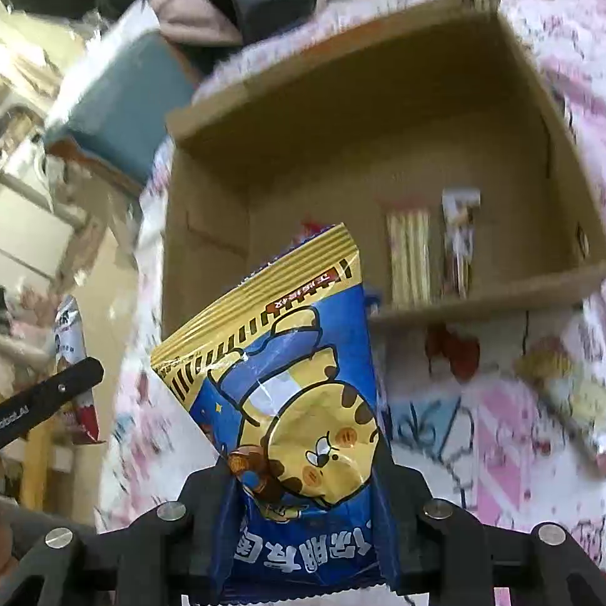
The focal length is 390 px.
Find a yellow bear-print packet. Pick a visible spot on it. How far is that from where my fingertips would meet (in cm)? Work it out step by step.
Where the fingertips would meet: pixel (307, 446), depth ≈ 12.9 cm
Yellow bear-print packet: pixel (273, 374), depth ≈ 9.8 cm
Forward = object depth − fingertip depth = 9.8 − 12.9 = -3.1 cm
Right of the fingertips ≈ -0.9 cm
Down from the fingertips ≈ -2.8 cm
Distance = √(forward² + right² + down²) = √((-3.1)² + (-0.9)² + (-2.8)²) = 4.3 cm
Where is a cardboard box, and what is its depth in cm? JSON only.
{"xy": [422, 101], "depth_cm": 25.1}
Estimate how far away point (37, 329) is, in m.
1.922
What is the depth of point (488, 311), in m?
0.203
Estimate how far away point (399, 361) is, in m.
0.269
